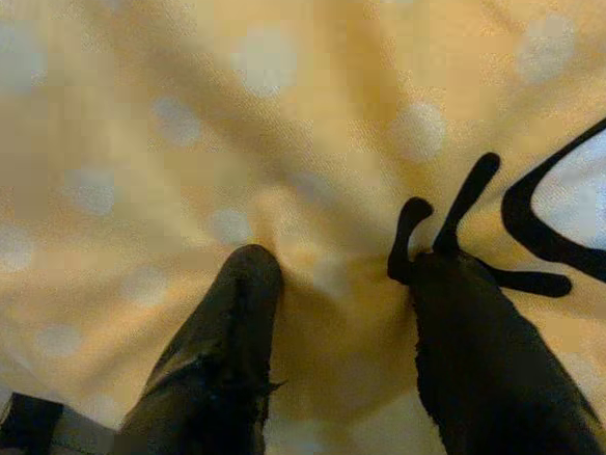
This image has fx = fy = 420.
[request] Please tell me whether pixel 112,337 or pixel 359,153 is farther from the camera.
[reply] Pixel 112,337
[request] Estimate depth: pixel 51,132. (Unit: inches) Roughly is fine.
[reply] 4 inches
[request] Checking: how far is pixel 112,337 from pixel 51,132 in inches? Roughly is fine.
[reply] 2 inches
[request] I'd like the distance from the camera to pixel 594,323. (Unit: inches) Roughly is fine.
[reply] 4 inches
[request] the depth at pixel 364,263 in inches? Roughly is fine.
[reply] 4 inches
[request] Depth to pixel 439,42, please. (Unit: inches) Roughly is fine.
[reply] 3 inches
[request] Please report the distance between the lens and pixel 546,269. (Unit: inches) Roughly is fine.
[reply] 4 inches
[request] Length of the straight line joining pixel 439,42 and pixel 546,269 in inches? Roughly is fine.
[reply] 2 inches
